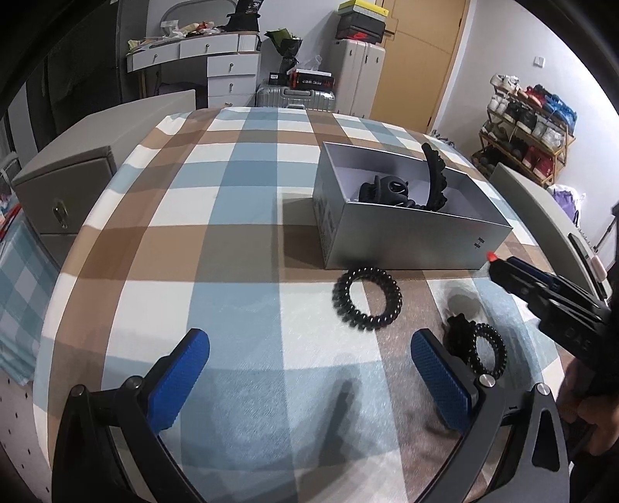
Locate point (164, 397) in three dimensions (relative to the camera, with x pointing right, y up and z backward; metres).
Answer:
(-0.050, -0.046, -0.062)

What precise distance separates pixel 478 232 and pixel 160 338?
0.256m

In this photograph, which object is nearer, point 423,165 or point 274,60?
point 423,165

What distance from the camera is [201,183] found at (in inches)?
9.37

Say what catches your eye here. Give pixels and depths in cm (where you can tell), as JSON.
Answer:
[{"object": "hair ties", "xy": [366, 298]}, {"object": "shoe rack", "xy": [530, 128]}, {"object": "round table", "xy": [194, 248], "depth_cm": 17.9}, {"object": "grey cabinet", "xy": [66, 194]}]

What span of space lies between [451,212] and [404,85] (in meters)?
2.234

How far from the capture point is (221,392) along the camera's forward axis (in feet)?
0.383

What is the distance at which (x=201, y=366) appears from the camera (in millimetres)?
96

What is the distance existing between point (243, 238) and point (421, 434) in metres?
0.199

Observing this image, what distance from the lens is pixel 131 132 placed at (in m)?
0.251

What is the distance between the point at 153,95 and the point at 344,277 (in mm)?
2129

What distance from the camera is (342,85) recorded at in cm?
124.8

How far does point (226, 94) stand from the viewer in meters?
1.233

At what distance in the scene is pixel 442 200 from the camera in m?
0.185

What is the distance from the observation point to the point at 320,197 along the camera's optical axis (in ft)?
0.672

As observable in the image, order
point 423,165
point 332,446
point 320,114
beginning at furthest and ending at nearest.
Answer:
point 320,114, point 423,165, point 332,446

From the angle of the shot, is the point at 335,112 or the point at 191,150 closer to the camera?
the point at 191,150

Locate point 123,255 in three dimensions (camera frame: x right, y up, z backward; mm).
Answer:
(-163, 8, -162)
